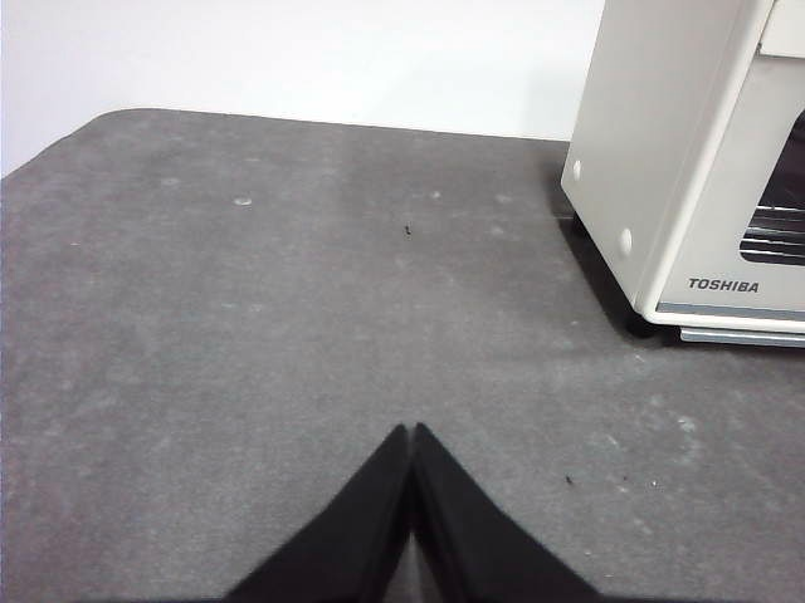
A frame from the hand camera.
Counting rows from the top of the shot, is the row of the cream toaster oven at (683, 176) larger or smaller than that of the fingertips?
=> smaller
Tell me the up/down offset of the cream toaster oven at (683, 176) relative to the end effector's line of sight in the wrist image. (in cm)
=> up 2.8
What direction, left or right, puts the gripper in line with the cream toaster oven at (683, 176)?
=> right
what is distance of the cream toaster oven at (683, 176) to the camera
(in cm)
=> 29.7
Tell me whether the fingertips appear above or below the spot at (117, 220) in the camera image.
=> below
